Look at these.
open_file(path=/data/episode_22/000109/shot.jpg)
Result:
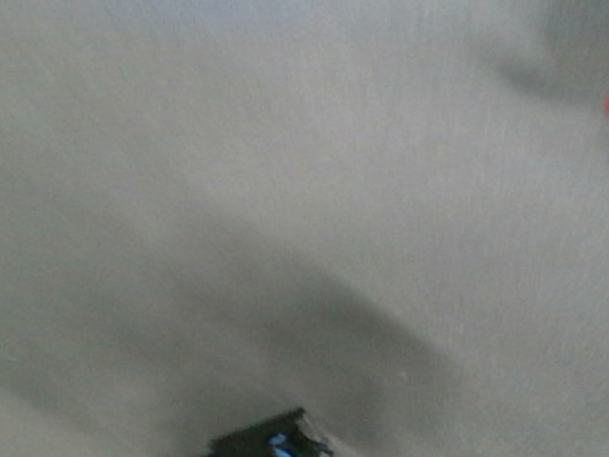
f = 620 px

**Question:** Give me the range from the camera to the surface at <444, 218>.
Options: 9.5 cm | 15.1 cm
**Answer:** 15.1 cm

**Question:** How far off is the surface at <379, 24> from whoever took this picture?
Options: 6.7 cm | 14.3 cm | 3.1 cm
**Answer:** 14.3 cm

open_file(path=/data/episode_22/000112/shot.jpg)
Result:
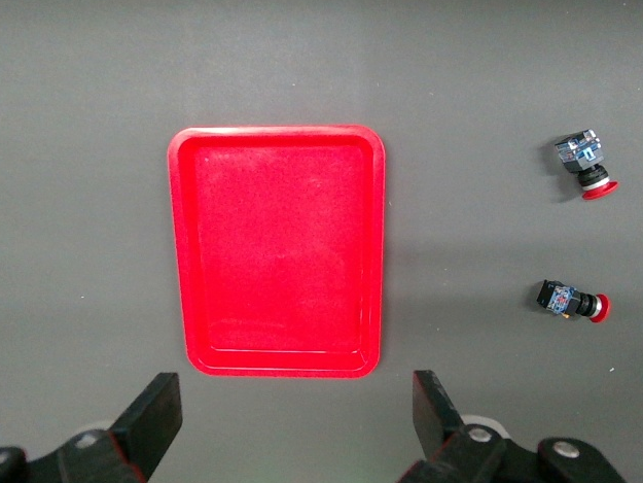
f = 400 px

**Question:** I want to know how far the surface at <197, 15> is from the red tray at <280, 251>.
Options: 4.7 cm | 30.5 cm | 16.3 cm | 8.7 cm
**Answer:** 30.5 cm

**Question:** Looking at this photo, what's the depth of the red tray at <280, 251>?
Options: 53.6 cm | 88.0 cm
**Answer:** 53.6 cm

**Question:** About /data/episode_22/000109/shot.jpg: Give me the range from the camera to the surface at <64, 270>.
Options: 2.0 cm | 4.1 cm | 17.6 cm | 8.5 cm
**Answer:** 17.6 cm

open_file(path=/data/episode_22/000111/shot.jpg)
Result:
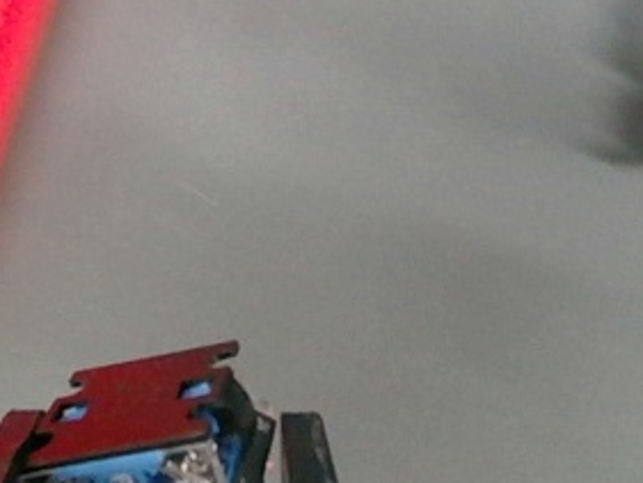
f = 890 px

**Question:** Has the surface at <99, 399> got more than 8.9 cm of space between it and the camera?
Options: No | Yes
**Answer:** Yes

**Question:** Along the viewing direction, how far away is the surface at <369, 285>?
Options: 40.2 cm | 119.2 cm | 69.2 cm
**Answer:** 40.2 cm

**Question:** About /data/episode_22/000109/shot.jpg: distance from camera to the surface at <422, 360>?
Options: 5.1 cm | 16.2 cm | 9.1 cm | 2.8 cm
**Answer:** 16.2 cm

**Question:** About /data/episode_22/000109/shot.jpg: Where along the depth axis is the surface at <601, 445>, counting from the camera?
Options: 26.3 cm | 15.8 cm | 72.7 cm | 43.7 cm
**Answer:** 15.8 cm

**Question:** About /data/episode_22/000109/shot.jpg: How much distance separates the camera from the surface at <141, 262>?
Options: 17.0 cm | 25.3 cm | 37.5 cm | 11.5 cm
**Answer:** 17.0 cm

